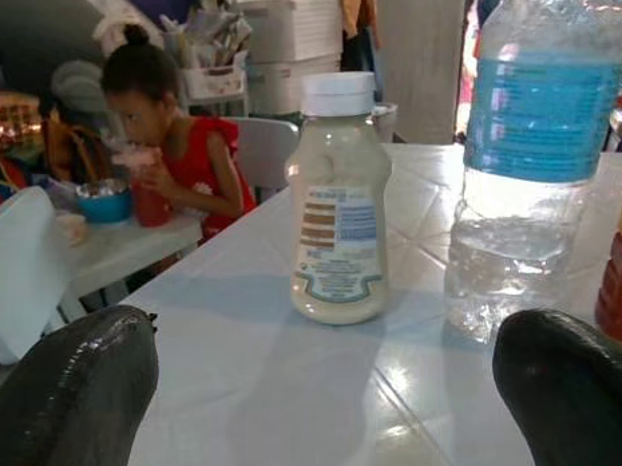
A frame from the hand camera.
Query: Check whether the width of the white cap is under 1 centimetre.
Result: no
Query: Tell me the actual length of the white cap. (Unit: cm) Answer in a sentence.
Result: The longest visible dimension of the white cap is 3.6 centimetres.
